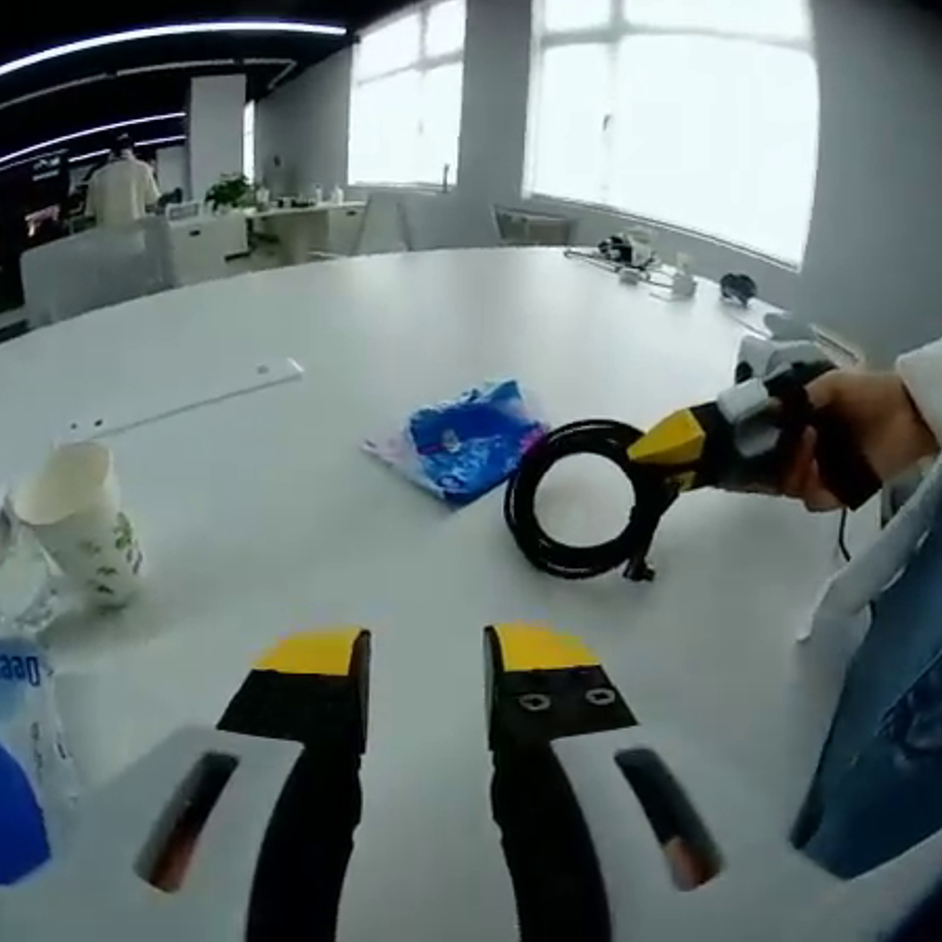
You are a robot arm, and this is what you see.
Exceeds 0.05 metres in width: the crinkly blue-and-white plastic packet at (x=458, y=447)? Yes
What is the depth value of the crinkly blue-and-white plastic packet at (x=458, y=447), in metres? 0.345 metres
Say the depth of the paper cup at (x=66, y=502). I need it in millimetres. 165 millimetres
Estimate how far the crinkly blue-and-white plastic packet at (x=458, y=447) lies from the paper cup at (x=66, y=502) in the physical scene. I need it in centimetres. 27.4 centimetres
